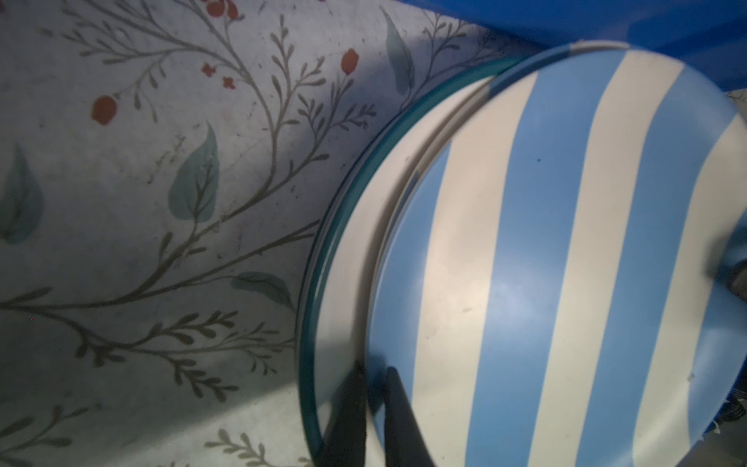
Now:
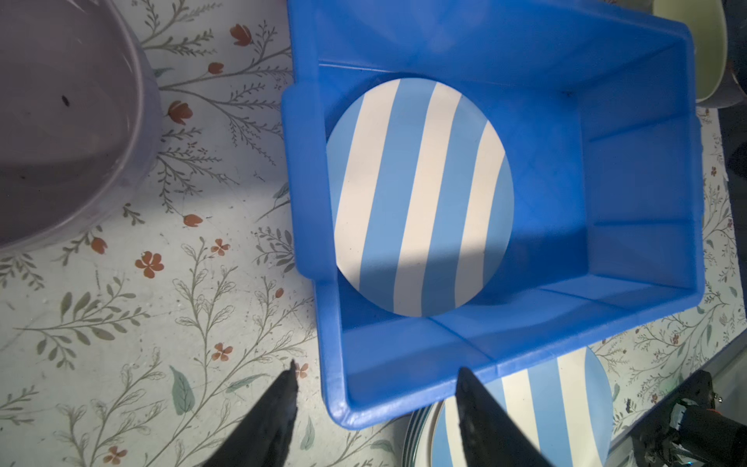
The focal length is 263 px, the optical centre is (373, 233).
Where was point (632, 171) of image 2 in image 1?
out of view
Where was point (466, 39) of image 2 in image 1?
out of view
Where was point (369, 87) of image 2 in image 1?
out of view
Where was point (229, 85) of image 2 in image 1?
out of view
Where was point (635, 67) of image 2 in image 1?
out of view
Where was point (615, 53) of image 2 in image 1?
out of view
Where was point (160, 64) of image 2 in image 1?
out of view
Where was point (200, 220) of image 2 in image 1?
out of view
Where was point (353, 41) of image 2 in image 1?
out of view
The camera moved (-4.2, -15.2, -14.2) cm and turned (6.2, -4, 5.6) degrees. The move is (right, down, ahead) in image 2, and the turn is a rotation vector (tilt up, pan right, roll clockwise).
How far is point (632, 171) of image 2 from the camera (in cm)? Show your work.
Same point in image 1: out of view, so can't triangulate
Depth ≈ 28.5 cm
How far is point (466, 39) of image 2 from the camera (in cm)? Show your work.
Same point in image 1: out of view, so can't triangulate
Depth ≈ 21.2 cm
